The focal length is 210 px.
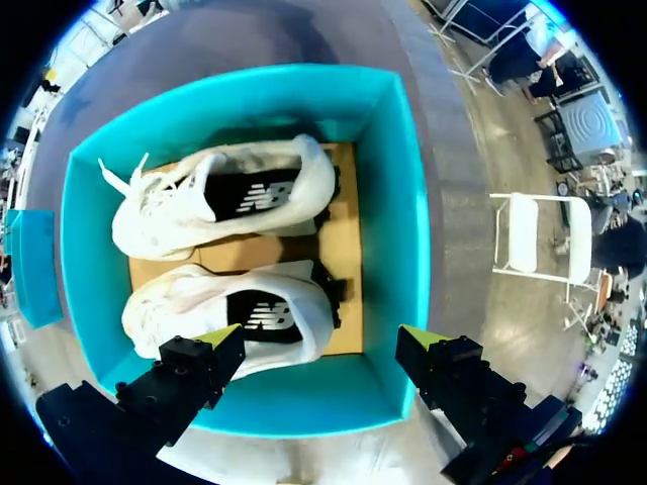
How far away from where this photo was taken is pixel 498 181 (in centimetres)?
105.1

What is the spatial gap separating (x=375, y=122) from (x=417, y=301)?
16.3 centimetres

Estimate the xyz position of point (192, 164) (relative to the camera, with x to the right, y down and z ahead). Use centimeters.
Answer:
(-10.5, -6.8, 14.1)

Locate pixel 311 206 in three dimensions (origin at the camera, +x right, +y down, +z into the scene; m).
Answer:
(-0.008, -0.032, 0.165)

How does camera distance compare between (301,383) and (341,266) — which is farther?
(341,266)

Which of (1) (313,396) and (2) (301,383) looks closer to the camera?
(1) (313,396)

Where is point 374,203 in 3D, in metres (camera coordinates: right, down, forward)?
(0.053, -0.044, 0.208)

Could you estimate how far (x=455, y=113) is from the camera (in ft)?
0.912

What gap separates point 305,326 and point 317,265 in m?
0.112

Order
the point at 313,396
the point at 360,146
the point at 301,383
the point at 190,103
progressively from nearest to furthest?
the point at 190,103 → the point at 313,396 → the point at 301,383 → the point at 360,146

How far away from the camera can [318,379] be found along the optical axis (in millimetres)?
215

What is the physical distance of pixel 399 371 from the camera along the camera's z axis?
0.153m

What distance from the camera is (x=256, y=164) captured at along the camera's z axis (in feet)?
0.623

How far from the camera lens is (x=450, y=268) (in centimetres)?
28.3

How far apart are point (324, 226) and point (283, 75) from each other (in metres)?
0.176

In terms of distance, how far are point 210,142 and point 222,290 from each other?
174 mm

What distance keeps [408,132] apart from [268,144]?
0.111 metres

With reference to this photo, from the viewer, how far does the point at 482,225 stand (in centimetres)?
28.6

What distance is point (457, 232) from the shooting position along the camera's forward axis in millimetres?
282

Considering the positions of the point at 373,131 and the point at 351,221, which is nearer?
the point at 373,131

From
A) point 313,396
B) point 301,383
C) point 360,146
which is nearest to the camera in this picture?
point 313,396

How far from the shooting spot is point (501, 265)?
1.129 metres

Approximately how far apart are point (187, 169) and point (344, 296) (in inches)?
8.75
